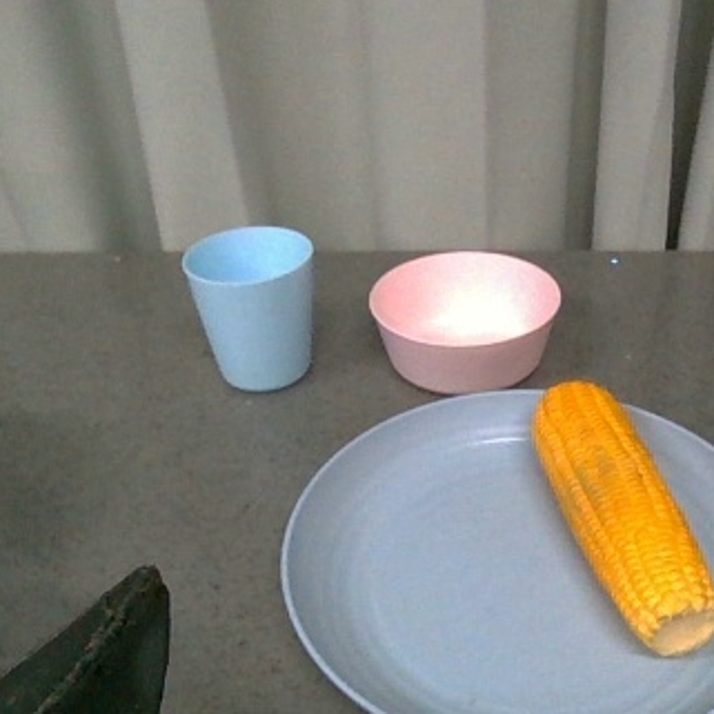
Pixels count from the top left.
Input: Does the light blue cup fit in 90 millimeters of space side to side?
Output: yes
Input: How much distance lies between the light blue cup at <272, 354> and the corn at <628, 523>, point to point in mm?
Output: 255 millimeters
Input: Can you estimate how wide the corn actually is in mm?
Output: 45 millimeters
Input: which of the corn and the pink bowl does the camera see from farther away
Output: the pink bowl
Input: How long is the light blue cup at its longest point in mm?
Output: 103 millimeters
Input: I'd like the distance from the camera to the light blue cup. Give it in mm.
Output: 536 millimeters
